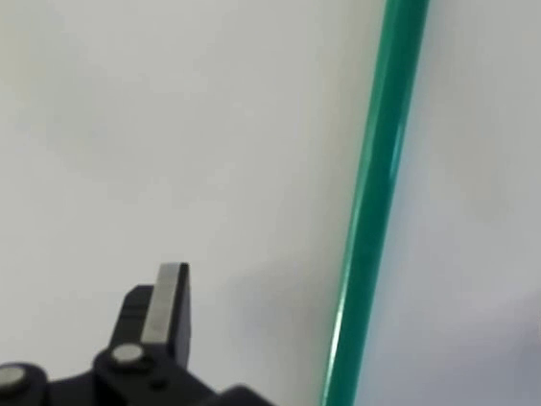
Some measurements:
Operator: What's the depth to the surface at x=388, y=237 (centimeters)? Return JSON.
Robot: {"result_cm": 16.9}
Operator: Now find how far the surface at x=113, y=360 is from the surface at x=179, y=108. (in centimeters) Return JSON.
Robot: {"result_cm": 7.0}
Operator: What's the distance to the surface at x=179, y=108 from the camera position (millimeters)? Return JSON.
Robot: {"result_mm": 159}
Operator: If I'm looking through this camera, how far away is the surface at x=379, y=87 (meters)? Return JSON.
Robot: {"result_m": 0.153}
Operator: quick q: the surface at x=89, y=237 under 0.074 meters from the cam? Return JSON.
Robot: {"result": false}
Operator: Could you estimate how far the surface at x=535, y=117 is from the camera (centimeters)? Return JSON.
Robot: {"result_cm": 15.8}
